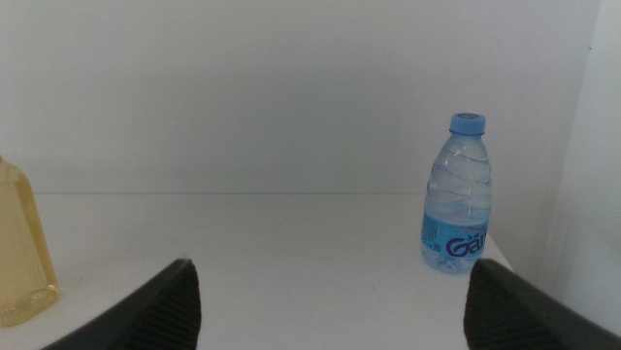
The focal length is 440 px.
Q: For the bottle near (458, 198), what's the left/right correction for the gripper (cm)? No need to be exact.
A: Seen from the wrist camera, the bottle near (458, 198) is offset from the fingertips by 14 centimeters to the right.
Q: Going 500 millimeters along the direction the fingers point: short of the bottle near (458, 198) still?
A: no
